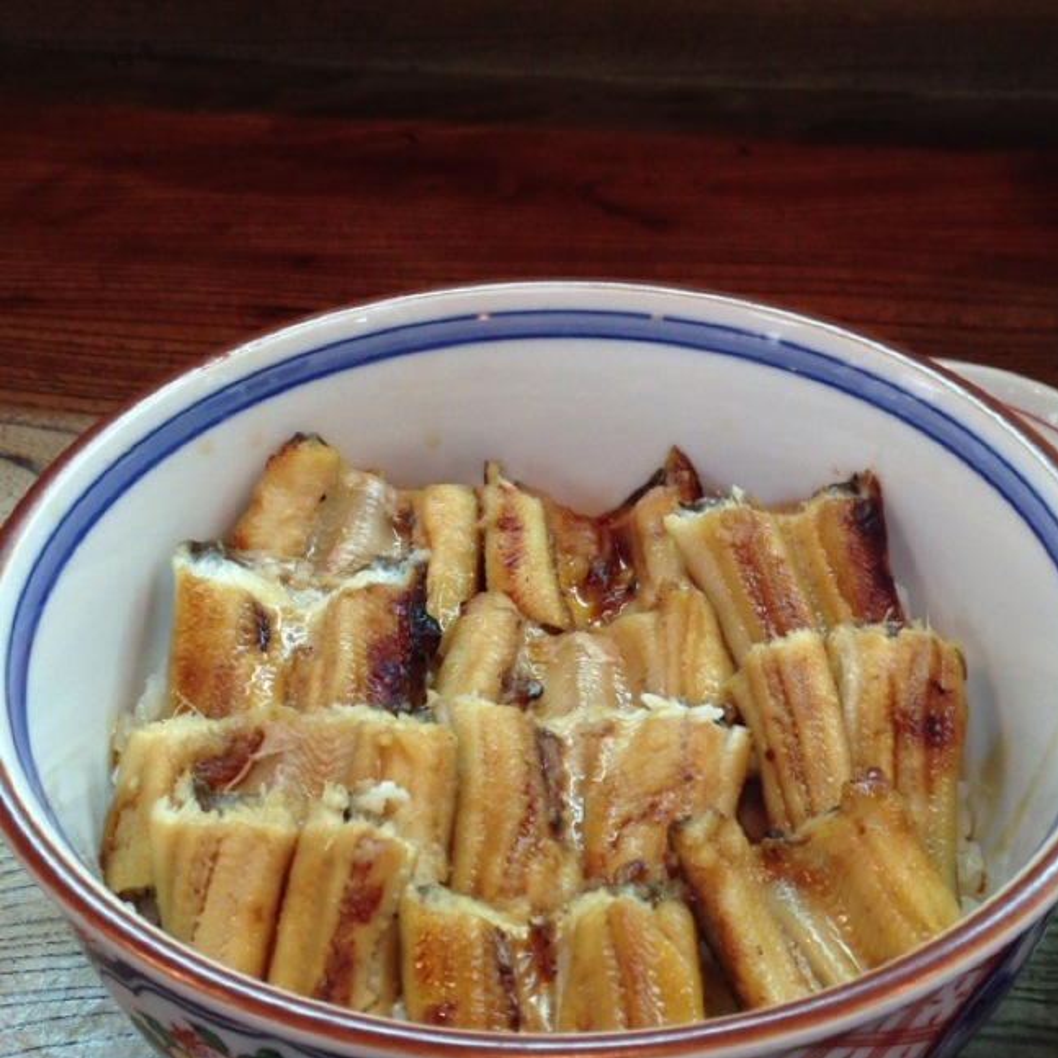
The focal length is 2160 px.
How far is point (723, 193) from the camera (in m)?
0.52
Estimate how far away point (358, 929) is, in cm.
28.5
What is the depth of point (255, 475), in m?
0.35
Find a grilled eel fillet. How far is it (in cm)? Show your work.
Pixel: (283, 772)
Endpoints: (116, 789), (453, 766)
Apparent size = sqrt((453 - 116)^2 + (789 - 766)^2) = 338 px
Real size: about 4.8 cm
Depth = focal length * real size / apparent size = 2160 * 4.8 / 338 = 30.7 cm
